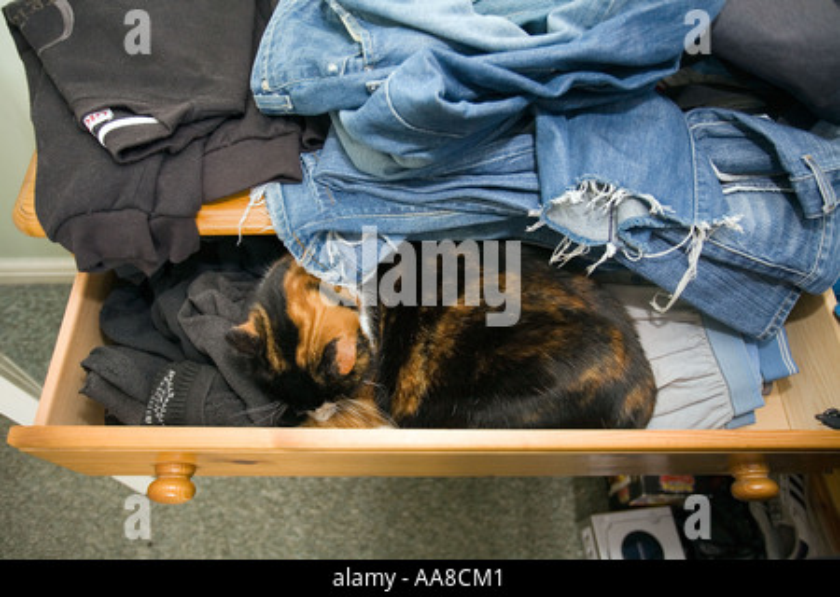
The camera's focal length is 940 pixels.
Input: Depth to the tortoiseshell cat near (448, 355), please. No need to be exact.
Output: 88 centimeters.
